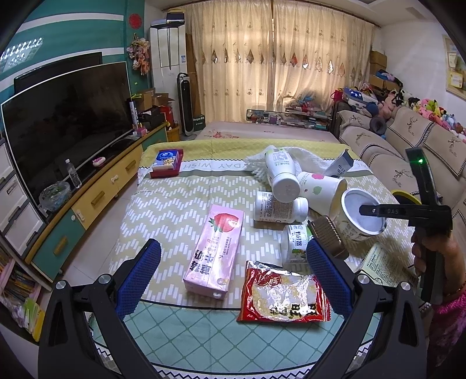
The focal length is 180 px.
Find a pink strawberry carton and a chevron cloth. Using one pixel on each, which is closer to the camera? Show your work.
Pink strawberry carton: pixel (217, 248), depth ≈ 20.5 cm
Chevron cloth: pixel (175, 210), depth ≈ 30.8 cm
Compare the depths: 20.5 < 30.8
Answer: pink strawberry carton
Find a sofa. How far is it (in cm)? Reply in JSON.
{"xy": [379, 152], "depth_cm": 113.6}
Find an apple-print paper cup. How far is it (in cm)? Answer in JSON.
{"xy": [319, 188], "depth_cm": 26.2}
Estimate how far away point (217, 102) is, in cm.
259.3
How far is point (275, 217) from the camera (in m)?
0.260
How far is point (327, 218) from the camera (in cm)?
20.5
